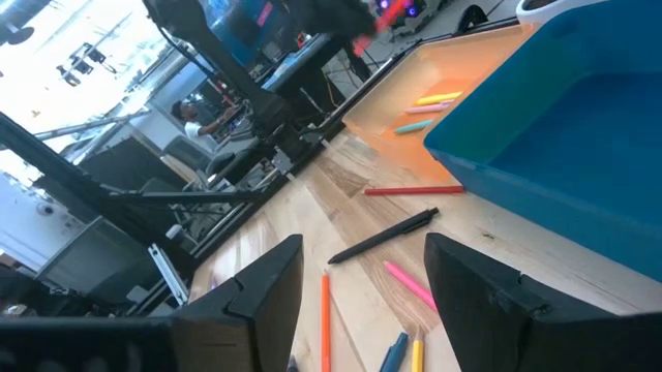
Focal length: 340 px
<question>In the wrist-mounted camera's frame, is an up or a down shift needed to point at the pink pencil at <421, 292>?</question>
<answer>down</answer>
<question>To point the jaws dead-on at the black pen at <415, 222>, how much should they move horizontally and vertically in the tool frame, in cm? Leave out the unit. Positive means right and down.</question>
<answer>[7.4, 10.1]</answer>
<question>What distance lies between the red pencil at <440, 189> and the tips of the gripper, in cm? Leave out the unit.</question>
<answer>27.6</answer>
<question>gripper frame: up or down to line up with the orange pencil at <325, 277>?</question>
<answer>down</answer>
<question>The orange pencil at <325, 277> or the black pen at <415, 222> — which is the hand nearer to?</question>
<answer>black pen</answer>
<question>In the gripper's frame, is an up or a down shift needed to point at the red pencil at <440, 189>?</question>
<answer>down</answer>
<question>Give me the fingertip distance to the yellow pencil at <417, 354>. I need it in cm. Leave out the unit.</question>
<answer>17.6</answer>
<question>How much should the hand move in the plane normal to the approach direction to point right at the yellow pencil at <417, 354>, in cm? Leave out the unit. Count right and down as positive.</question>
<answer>[5.0, 14.3]</answer>
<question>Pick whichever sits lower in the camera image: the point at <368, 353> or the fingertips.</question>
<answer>the point at <368, 353></answer>
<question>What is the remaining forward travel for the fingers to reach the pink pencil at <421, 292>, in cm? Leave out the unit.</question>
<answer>13.9</answer>
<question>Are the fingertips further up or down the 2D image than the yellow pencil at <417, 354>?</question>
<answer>up</answer>
